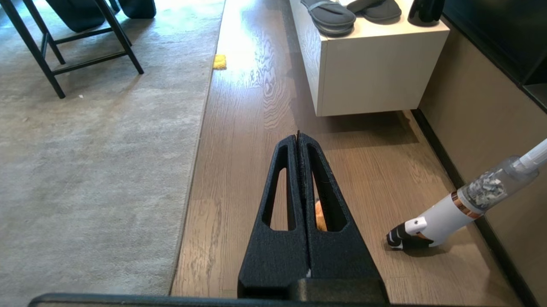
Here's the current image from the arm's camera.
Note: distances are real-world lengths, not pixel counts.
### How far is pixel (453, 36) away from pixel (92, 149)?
139.2 cm

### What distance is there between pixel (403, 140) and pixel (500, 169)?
53.0 cm

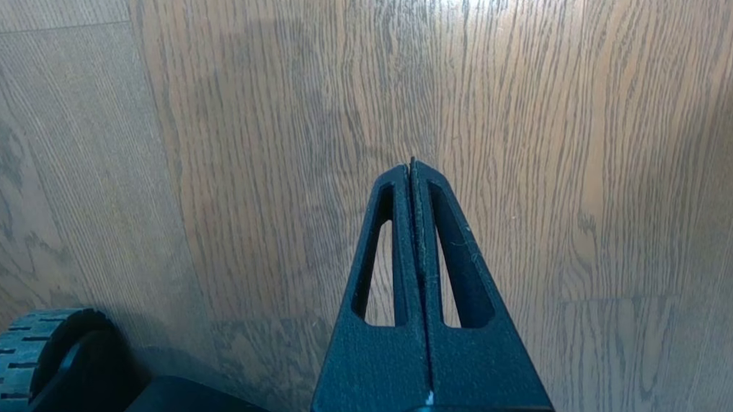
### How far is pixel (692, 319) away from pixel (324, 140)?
43.0 cm

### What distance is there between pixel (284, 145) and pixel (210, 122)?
6.8 cm

